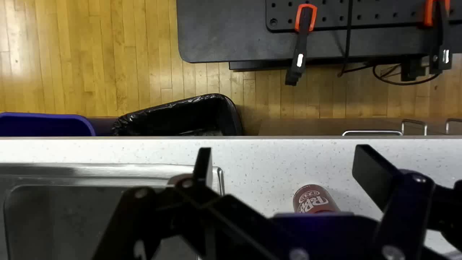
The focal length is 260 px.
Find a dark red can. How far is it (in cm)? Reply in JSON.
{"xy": [313, 201], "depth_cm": 33.1}
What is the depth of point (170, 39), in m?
1.28
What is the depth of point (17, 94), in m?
1.42
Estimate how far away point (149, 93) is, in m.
1.32
